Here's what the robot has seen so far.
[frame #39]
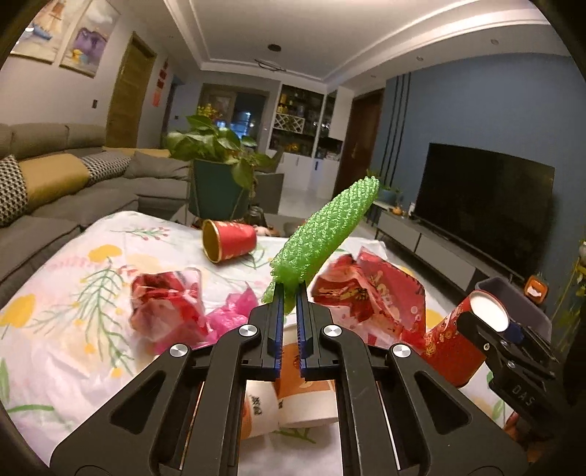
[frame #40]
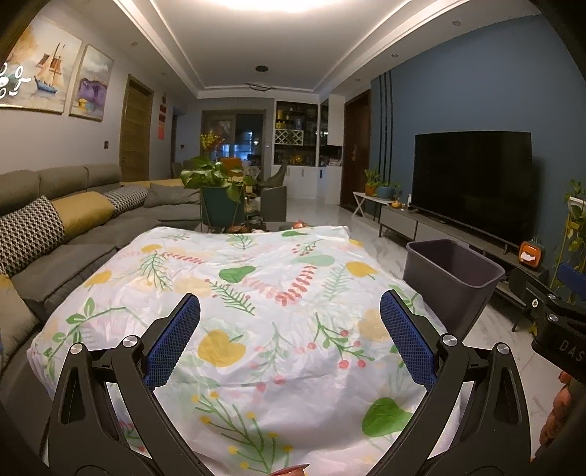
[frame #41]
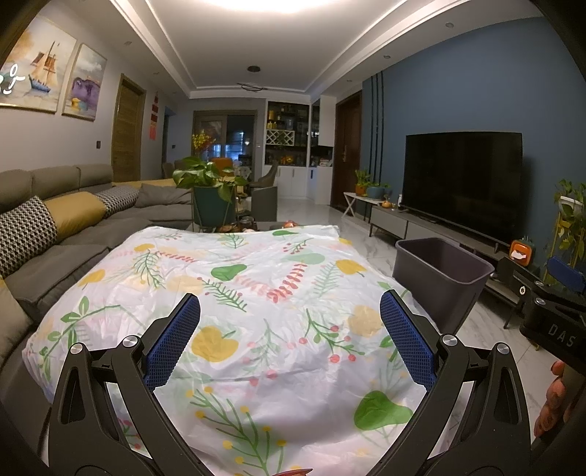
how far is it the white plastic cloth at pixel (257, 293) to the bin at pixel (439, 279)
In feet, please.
1.2 feet

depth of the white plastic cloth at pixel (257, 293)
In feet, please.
1.3 feet

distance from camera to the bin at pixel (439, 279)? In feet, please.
1.2 feet

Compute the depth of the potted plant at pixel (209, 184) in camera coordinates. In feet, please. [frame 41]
2.4 feet

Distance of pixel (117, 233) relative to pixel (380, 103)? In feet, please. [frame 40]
12.2 feet

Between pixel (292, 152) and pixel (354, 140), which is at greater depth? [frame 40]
Pixel (292, 152)

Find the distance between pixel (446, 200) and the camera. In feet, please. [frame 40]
5.7 feet

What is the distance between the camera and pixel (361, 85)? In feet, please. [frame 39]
11.2 feet

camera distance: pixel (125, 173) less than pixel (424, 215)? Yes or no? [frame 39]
Yes

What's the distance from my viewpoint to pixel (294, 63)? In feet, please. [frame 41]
9.9 feet

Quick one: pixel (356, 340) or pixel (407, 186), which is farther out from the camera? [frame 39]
Pixel (407, 186)

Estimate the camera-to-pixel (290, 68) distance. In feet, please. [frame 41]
10.6 feet

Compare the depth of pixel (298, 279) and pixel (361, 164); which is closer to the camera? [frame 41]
Pixel (298, 279)

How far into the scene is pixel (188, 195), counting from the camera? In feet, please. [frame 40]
6.7 feet

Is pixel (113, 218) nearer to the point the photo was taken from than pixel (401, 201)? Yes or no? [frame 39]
Yes

